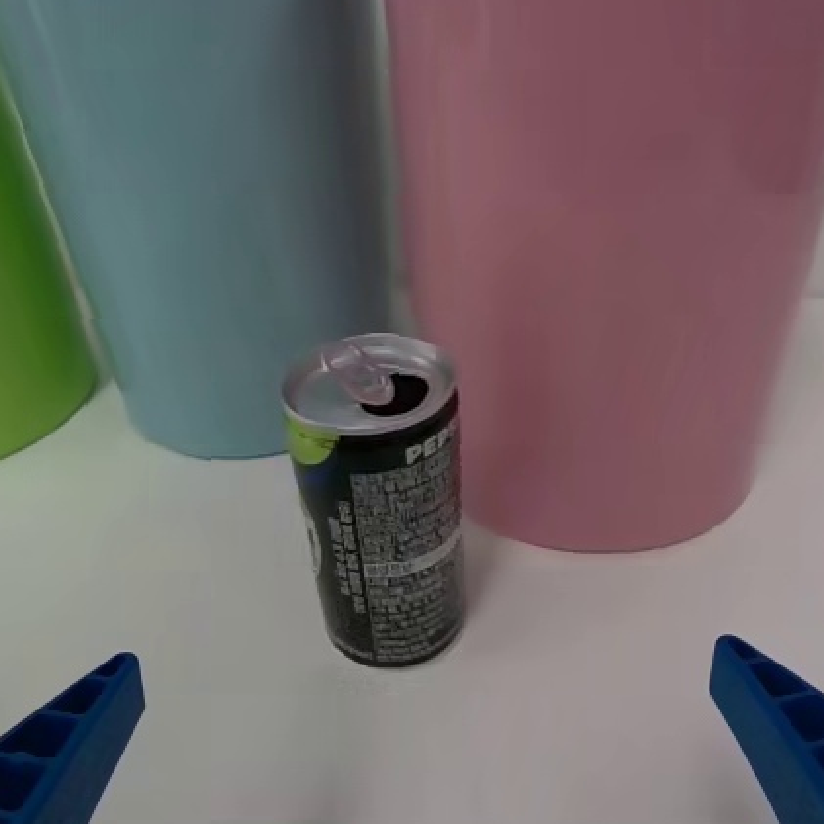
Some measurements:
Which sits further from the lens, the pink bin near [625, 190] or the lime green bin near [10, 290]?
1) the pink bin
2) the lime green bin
2

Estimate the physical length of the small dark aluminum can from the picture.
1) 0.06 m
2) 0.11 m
2

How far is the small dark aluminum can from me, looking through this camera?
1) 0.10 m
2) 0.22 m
2

